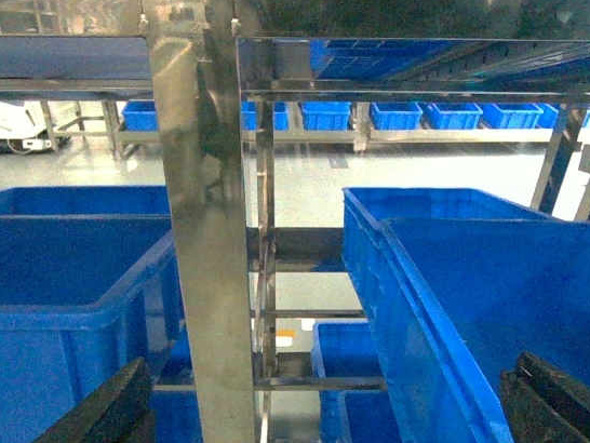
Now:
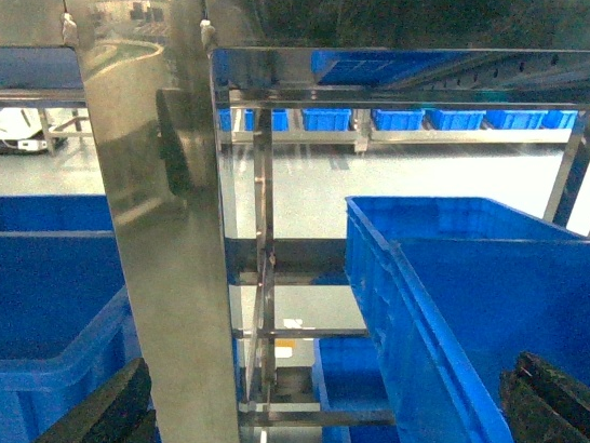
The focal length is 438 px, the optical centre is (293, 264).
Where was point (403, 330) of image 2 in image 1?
[391, 296]
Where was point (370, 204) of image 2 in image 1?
[365, 194]
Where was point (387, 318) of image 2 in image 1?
[378, 290]
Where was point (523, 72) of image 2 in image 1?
[484, 62]
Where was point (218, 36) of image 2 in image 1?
[242, 30]
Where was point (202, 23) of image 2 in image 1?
[232, 21]
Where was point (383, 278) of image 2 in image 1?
[375, 257]
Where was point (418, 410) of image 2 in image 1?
[403, 363]
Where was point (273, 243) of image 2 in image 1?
[275, 232]
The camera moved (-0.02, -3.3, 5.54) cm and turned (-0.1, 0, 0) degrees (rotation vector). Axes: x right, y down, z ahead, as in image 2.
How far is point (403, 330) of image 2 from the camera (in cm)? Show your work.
Match in image 1: (391, 296)
Lens distortion: small
With the camera's turn undone = (391, 296) rotated by (0.1, 0, 0) degrees = (391, 295)
Parallax in y = 295 - 330 = -35 px
Pixels from centre = 295 - 264 = 31 px
Depth = (focal length · move down - pixels from centre · move ahead) / parallax = (438 · (-3.3) - 31 · 5.54) / (-35) = (-1445.4 - 171.74) / (-35) = -1617.14 / (-35) = 46.2 cm
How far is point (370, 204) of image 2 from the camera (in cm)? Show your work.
Match in image 1: (365, 194)
Lens distortion: small
With the camera's turn undone = (365, 194) rotated by (0.1, 0, 0) degrees = (365, 193)
Parallax in y = 193 - 204 = -11 px
Pixels from centre = 193 - 264 = -71 px
Depth = (focal length · move down - pixels from centre · move ahead) / parallax = (438 · (-3.3) - (-71) · 5.54) / (-11) = (-1445.4 - (-393.34)) / (-11) = -1052.06 / (-11) = 95.6 cm
